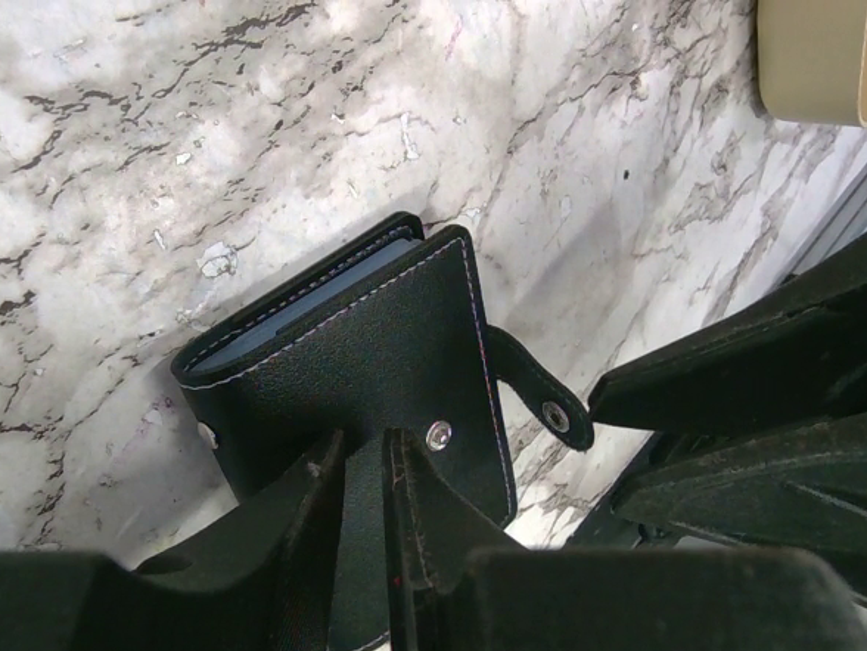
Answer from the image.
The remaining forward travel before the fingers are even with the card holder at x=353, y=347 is 0.5 inches.
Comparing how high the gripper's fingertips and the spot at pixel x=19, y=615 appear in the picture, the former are higher.
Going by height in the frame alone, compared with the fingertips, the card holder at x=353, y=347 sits higher.
